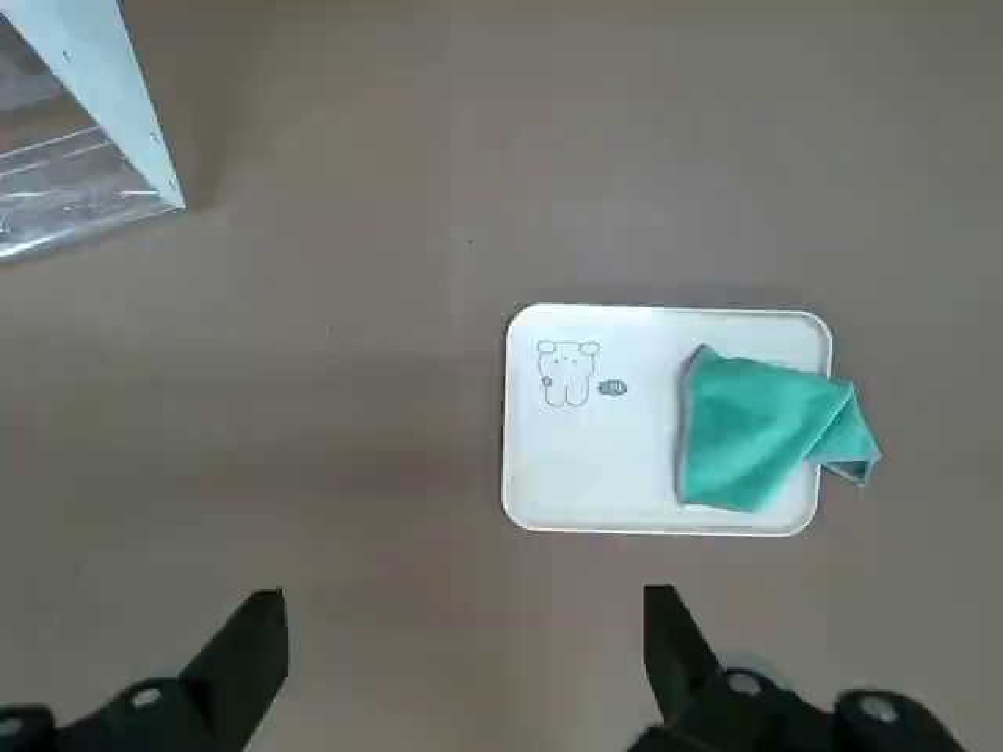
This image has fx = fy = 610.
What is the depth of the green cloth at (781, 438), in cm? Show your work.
Real span ~ 18.7 cm
Endpoints: (684, 423), (879, 454)
Apparent span = sqrt((879 - 684)**2 + (454 - 423)**2) = 197 px
Distance from the camera = focal length * real span / apparent span = 610 * 18.7 / 197 = 57.9 cm
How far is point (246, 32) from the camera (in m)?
0.544
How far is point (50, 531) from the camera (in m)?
0.602
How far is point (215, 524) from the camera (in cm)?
60.0
